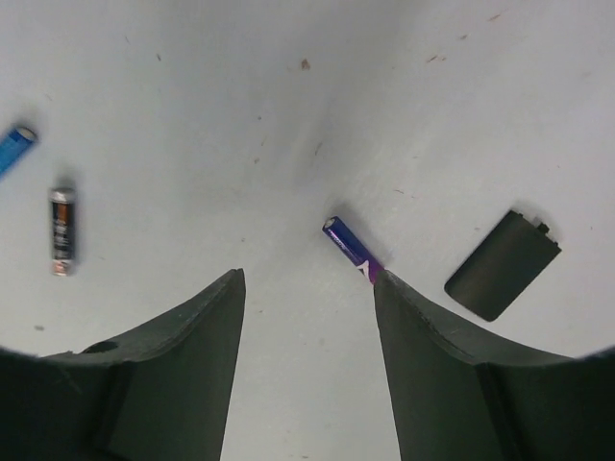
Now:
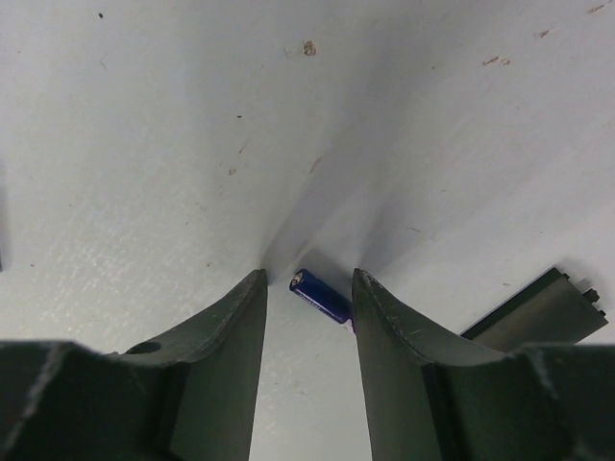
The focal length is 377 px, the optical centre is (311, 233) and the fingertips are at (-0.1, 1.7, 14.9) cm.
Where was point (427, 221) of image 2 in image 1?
[407, 183]
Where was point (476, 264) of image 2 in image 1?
[450, 214]
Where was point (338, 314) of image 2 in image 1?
[357, 255]
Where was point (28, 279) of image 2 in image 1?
[98, 270]
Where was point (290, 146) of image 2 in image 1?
[299, 136]
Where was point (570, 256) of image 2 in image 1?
[520, 199]
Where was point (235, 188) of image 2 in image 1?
[260, 173]
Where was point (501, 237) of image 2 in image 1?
[465, 190]
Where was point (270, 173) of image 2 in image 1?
[285, 158]
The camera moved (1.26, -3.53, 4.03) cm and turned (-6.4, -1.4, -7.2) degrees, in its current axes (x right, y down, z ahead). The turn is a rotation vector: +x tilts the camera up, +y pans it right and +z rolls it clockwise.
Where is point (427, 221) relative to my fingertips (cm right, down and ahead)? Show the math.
Same point in image 1: (407, 183)
Lens distortion: small
Corrected for the turn = (407, 183) rotated by (6.4, 1.4, 7.2) degrees = (427, 152)
Shift in y = 152 − 221 = -69 px
Pixels from centre = 152 − 233 = -81 px
Depth = (focal length × move down − pixels from centre × move ahead) ÷ shift = (377 × (-3.53) − (-81) × 4.03) ÷ (-69) = (-1330.81 − (-326.43)) ÷ (-69) = -1004.38 ÷ (-69) = 14.6 cm
Right of the camera = (x − centre x) × depth ÷ focal length = (427 − 311) × 14.6 ÷ 377 = 4.5 cm
Down from the camera = (y − centre y) × depth ÷ focal length = (221 − 233) × 14.6 ÷ 377 = -0.5 cm
Offset = (right, down, depth) − fingertips = (4.5, -0.5, 14.6) − (-0.1, 1.7, 14.9) = (4.6, -2.2, -0.3) cm
Would the fingertips close on that exact spot? maybe
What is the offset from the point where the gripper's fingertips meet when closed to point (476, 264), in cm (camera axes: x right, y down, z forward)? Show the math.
Same point in image 1: (450, 214)
Lens distortion: small
Corrected for the turn = (450, 214) rotated by (6.4, 1.4, 7.2) degrees = (466, 190)
Shift in y = 190 − 264 = -74 px
Pixels from centre = 190 − 233 = -43 px
Depth = (focal length × move down − pixels from centre × move ahead) ÷ shift = (377 × (-3.53) − (-43) × 4.03) ÷ (-74) = (-1330.81 − (-173.29)) ÷ (-74) = -1157.52 ÷ (-74) = 15.6 cm
Right of the camera = (x − centre x) × depth ÷ focal length = (476 − 311) × 15.6 ÷ 377 = 6.8 cm
Down from the camera = (y − centre y) × depth ÷ focal length = (264 − 233) × 15.6 ÷ 377 = 1.3 cm
Offset = (right, down, depth) − fingertips = (6.8, 1.3, 15.6) − (-0.1, 1.7, 14.9) = (6.9, -0.4, 0.7) cm
Would the fingertips close on that exact spot? no
